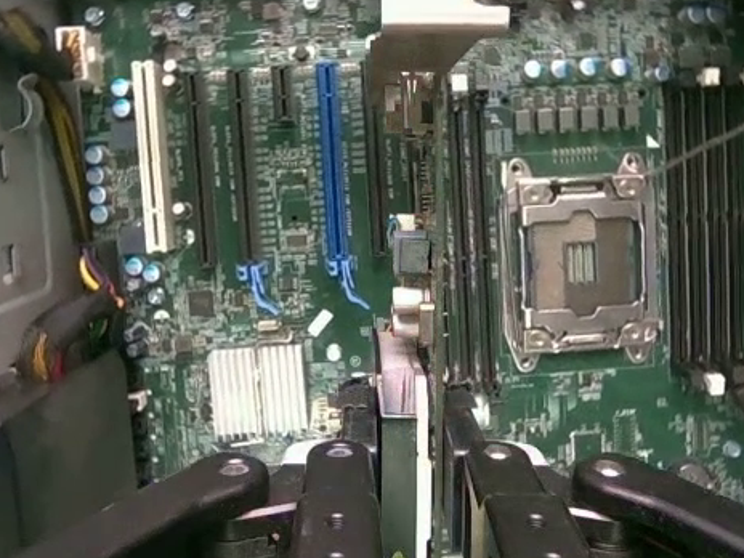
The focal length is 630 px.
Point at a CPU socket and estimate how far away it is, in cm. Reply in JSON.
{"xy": [574, 236], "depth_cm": 30.1}
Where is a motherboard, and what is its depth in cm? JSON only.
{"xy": [250, 177], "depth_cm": 29.6}
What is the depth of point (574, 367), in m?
0.307
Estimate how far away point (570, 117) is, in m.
0.293
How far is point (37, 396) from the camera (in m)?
0.211
